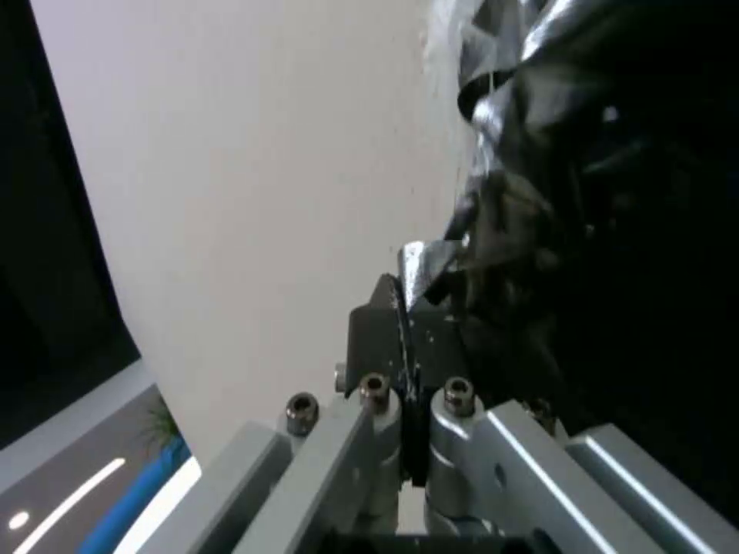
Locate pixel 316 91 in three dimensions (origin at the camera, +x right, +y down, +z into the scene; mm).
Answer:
(-50, -127, 344)

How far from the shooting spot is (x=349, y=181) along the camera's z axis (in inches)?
13.72

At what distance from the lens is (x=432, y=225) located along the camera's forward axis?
0.977 feet

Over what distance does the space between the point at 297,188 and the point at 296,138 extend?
1.70 inches

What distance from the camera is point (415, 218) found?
307mm

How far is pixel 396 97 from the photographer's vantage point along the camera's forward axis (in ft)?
0.931

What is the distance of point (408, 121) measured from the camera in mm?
283

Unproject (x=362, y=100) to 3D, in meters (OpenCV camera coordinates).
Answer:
(-0.007, -0.109, 0.309)

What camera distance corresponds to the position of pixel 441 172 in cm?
27.7

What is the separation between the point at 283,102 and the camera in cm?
38.3

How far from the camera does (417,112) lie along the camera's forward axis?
0.276 m

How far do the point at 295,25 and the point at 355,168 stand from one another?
0.111m

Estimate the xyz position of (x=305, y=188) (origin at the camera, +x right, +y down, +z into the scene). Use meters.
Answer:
(-0.070, -0.070, 0.400)

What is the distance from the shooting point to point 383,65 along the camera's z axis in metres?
0.284
